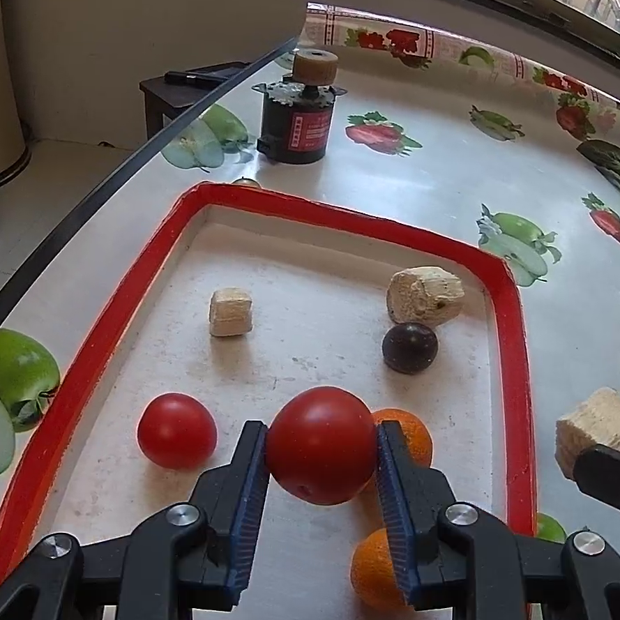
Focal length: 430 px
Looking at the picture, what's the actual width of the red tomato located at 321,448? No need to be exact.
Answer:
29 mm
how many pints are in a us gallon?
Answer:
8 pints
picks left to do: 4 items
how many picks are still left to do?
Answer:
4 items
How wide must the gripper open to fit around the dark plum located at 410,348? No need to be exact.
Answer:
29 mm
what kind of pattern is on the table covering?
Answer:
fruit and vegetable prints
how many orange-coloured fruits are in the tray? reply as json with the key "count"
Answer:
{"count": 2}
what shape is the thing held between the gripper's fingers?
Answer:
it's round, like a ball.
